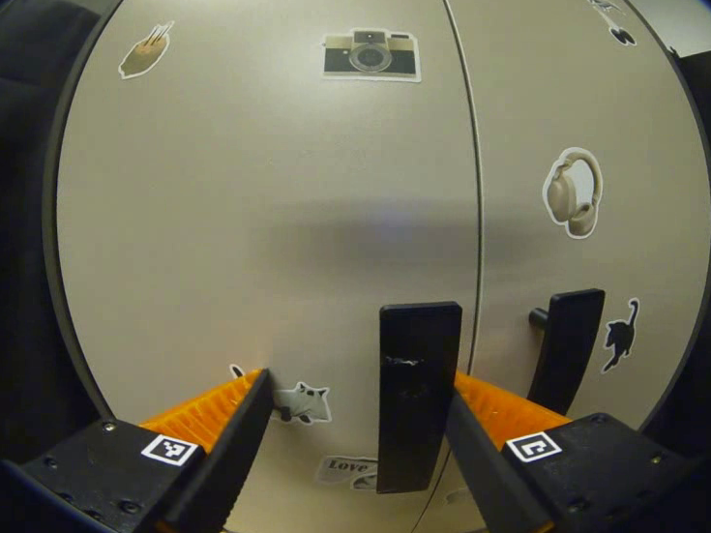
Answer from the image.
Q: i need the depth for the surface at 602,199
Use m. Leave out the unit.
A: 0.138
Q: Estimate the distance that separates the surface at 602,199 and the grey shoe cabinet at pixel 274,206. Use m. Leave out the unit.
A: 0.186
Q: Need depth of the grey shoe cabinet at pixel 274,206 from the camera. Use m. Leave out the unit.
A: 0.133
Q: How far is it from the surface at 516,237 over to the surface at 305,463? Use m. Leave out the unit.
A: 0.193
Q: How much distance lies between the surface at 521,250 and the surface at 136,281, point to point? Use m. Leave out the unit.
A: 0.202
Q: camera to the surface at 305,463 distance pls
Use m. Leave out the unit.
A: 0.156
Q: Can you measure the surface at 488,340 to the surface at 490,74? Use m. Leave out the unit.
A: 0.163
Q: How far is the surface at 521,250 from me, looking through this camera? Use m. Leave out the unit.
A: 0.140
